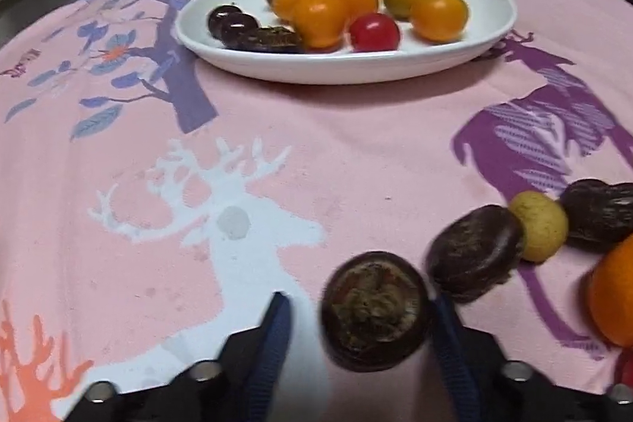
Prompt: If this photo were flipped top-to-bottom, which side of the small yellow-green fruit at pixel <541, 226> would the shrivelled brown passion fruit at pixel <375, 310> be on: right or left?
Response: left

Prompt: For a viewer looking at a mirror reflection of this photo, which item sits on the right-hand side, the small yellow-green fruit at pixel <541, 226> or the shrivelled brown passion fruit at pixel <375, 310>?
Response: the shrivelled brown passion fruit

